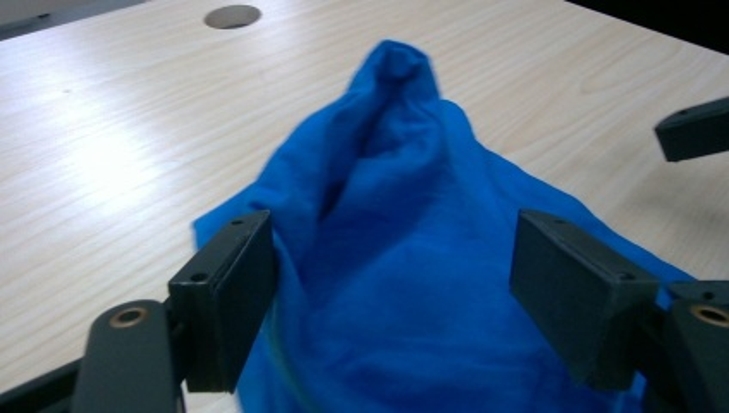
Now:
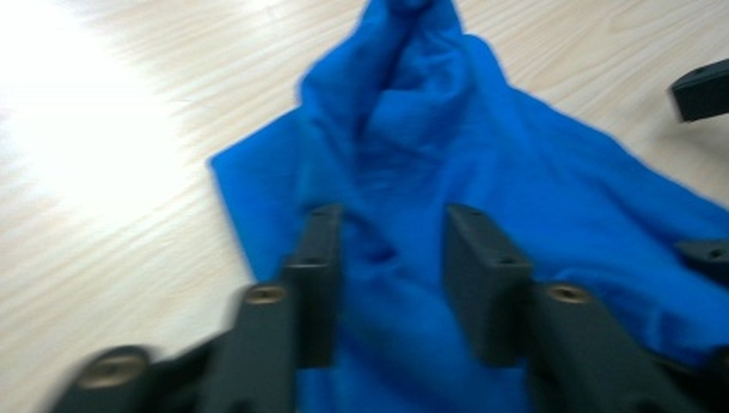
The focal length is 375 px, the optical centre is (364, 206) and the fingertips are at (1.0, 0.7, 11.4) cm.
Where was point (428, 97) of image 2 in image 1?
[401, 162]
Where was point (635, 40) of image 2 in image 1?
[604, 102]
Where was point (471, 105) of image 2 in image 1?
[443, 169]
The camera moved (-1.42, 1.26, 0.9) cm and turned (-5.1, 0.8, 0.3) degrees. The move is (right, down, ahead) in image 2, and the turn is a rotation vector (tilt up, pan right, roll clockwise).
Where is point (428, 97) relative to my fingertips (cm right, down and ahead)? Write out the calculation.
Same point in image 1: (401, 162)
Lens distortion: small
Without the rotation = (401, 162) rotated by (5.1, -0.8, -0.3) degrees = (396, 128)
Parallax in x = 396 - 428 = -32 px
Pixels from centre = 396 - 364 = 32 px
Depth = (focal length * move right - pixels from centre * move ahead) / parallax = (375 * (-1.42) - 32 * 0.9) / (-32) = (-532.5 - 28.8) / (-32) = -561.3 / (-32) = 17.5 cm
Right of the camera = (x - centre x) * depth / focal length = (428 - 364) * 17.5 / 375 = 3.0 cm
Down from the camera = (y - centre y) * depth / focal length = (97 - 206) * 17.5 / 375 = -5.1 cm
Offset = (right, down, depth) - fingertips = (3.0, -5.1, 17.5) - (1.0, 0.7, 11.4) = (2.0, -5.8, 6.1) cm
Between the fingers? no
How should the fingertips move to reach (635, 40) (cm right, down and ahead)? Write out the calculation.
Same point in image 1: (604, 102)
Lens distortion: small
Without the rotation = (604, 102) rotated by (5.1, -0.8, -0.3) degrees = (603, 65)
Parallax in x = 603 - 635 = -32 px
Pixels from centre = 603 - 364 = 239 px
Depth = (focal length * move right - pixels from centre * move ahead) / parallax = (375 * (-1.42) - 239 * 0.9) / (-32) = (-532.5 - 215.1) / (-32) = -747.6 / (-32) = 23.4 cm
Right of the camera ~ 17.2 cm
Down from the camera ~ -10.5 cm
Offset = (right, down, depth) - fingertips = (17.2, -10.5, 23.4) - (1.0, 0.7, 11.4) = (16.2, -11.2, 12.0) cm
Between the fingers? no
